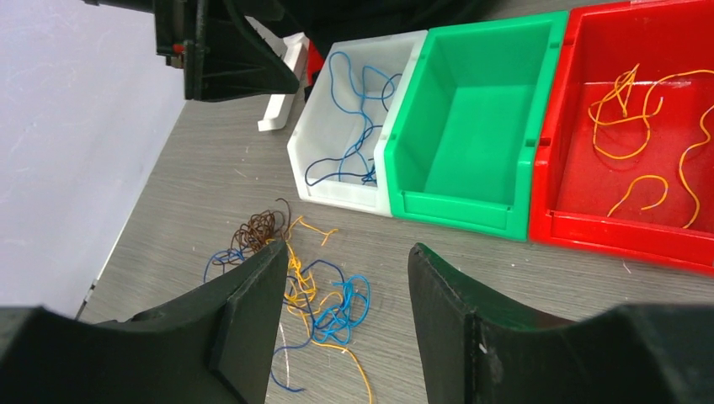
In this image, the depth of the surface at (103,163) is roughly 0.696 meters.
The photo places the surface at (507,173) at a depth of 0.335 meters.
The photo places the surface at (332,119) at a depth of 0.425 meters.
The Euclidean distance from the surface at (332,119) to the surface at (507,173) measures 0.203 meters.
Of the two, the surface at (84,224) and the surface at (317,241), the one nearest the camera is the surface at (317,241).
